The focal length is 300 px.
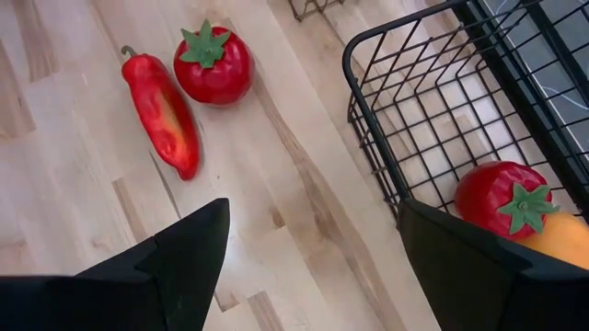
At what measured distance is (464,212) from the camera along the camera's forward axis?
265 millimetres

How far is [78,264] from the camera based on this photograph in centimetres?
27.1

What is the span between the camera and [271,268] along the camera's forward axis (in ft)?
0.915

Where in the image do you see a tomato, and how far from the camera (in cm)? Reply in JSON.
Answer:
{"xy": [504, 200], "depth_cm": 23.7}

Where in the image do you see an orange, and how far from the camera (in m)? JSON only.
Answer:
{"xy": [561, 234], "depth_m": 0.239}

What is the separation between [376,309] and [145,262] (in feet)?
0.879

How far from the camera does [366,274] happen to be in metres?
0.282

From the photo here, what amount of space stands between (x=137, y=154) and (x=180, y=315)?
0.841 feet

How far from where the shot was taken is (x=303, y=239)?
28.5 centimetres

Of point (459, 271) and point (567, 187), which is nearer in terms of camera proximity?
point (459, 271)

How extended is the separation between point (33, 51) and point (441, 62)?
1.396 ft

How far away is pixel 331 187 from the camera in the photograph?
294 millimetres

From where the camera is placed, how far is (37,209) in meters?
0.277

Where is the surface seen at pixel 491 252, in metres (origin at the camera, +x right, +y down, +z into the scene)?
(0.046, 0.021, 0.068)

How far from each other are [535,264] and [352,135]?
245 millimetres

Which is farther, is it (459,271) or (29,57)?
(29,57)

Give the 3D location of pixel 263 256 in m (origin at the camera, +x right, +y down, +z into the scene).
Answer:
(-0.027, 0.087, 0.280)

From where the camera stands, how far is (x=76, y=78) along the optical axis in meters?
0.299
